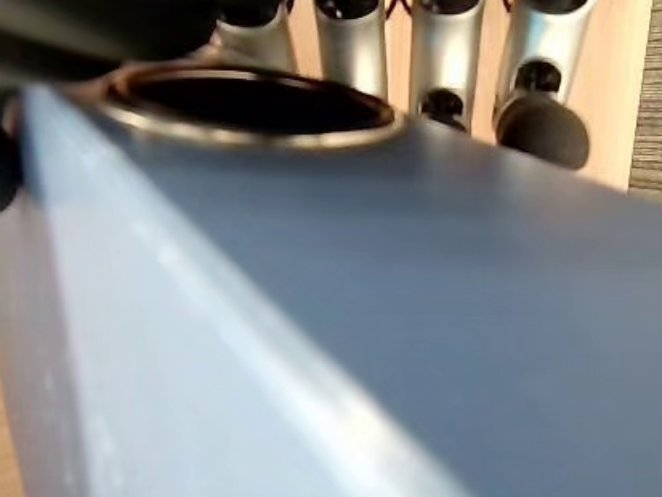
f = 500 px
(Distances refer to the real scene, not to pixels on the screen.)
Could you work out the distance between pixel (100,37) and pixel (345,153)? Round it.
7 centimeters or so.
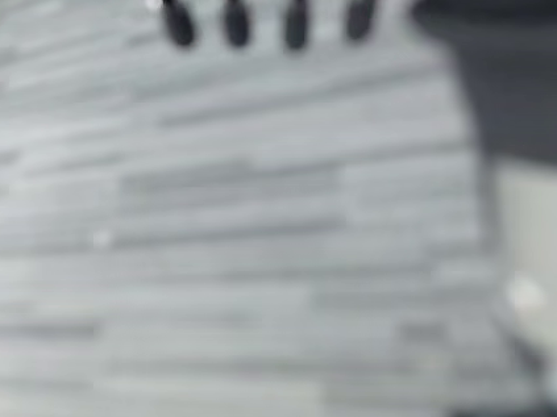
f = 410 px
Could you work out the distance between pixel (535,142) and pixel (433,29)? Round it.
6 centimeters or so.
